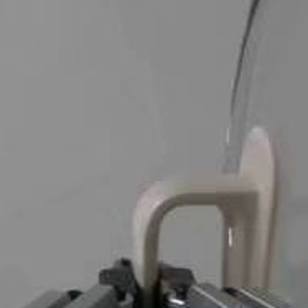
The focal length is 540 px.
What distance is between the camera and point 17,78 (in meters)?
0.651

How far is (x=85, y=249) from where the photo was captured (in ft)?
2.383

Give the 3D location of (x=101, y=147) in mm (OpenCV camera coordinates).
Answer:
(-67, -8, 670)

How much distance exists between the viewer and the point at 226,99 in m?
0.628

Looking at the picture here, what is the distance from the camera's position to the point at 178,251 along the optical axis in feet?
2.329

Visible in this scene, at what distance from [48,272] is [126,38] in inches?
13.56

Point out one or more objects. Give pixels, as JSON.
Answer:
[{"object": "handle", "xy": [203, 191]}]

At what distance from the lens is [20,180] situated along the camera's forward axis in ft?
2.304

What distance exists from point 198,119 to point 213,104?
0.97 inches

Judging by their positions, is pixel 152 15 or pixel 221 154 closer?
pixel 152 15

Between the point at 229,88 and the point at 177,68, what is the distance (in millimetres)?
64

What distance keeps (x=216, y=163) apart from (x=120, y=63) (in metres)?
0.165

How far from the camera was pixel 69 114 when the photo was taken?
2.163ft

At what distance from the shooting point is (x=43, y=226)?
72.3cm

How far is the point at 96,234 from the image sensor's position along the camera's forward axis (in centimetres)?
71.5

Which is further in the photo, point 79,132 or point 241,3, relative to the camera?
point 79,132

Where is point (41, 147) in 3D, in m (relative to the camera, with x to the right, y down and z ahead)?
(-0.144, -0.009, 0.681)
